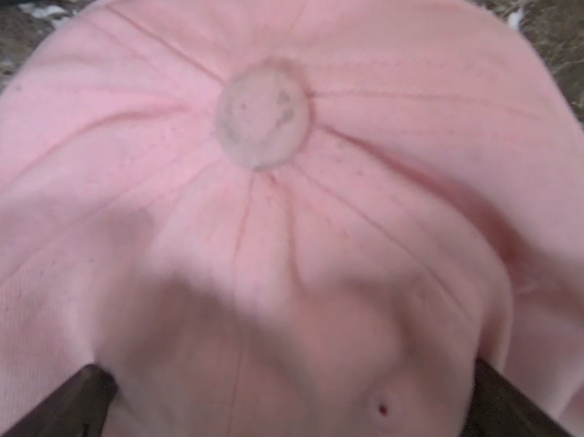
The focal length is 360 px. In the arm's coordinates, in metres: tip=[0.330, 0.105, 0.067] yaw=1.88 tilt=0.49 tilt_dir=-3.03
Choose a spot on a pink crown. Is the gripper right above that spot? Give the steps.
Pink crown: at (260, 113)
Where the gripper would land: (271, 306)
Offset right in the picture: about -0.008 m
Offset up in the picture: about 0.063 m
Picture right, in the arm's axes = (cos(yaw), sin(yaw)) = (cos(1.88), sin(1.88)) = (-0.304, 0.953)
Picture up, in the arm's axes = (-sin(yaw), cos(yaw)) = (-0.953, -0.304)
Move = offset right * picture right + offset up * picture up = -0.008 * (-0.304, 0.953) + 0.063 * (-0.953, -0.304) = (-0.058, -0.027) m
New position = tip + move = (0.330, 0.105) + (-0.058, -0.027) = (0.272, 0.078) m
Length of the move = sqrt((-0.058)^2 + (-0.027)^2) = 0.064 m
Lined up (within 0.02 m)? 0.064 >= 0.02, so no
